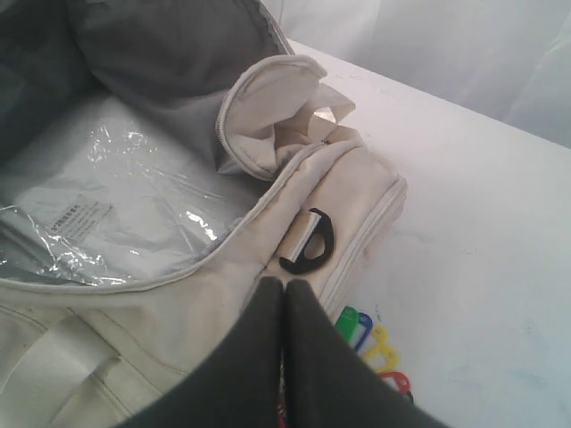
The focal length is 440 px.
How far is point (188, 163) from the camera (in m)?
0.424
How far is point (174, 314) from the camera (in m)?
0.257
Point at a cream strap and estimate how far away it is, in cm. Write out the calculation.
Pixel: (70, 351)
Edge pixels: (23, 356), (68, 399)
Size in the image = √((68 − 23)² + (399 − 356)²) = 62 px
Actual size ≈ 3.7 cm
Depth = focal length × actual size ÷ size in the image = 440 × 3.7 ÷ 62 = 26.3 cm
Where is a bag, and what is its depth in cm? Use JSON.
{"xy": [187, 174], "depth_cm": 41.8}
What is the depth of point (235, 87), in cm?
30.9
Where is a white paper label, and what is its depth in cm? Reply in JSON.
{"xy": [82, 216], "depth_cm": 37.2}
